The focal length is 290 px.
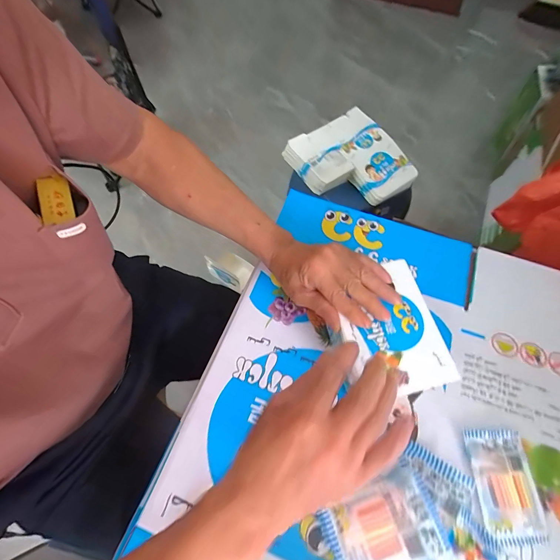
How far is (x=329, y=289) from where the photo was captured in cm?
32.2

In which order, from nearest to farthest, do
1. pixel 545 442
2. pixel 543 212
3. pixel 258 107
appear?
pixel 545 442, pixel 543 212, pixel 258 107

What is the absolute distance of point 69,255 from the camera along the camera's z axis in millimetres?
246

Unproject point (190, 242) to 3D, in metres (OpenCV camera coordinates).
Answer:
(-0.353, -0.147, 1.150)

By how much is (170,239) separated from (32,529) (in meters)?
0.925

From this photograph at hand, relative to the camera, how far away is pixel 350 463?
7.76 inches

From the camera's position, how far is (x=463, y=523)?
28.1cm

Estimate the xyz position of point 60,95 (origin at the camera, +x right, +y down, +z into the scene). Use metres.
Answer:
(-0.187, -0.157, 0.248)

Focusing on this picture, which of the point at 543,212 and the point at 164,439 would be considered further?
the point at 543,212

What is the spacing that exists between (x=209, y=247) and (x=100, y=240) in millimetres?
860

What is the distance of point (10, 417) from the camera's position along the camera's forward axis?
19.5cm

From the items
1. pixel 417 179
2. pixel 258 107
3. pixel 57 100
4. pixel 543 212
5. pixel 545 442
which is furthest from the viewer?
pixel 258 107

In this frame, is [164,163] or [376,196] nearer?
[164,163]

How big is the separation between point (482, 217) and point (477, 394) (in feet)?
3.984

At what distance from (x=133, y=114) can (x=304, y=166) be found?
0.497 metres

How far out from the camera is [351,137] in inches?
29.94

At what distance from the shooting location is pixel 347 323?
324mm

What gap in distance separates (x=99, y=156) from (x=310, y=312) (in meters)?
0.302

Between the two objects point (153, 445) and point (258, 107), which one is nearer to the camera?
point (153, 445)

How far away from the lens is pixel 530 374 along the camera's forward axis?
0.368 meters

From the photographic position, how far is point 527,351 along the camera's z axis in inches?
14.97

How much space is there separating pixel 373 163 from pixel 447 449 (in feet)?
2.153

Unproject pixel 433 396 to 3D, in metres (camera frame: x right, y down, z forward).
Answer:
(0.183, 0.139, 0.348)
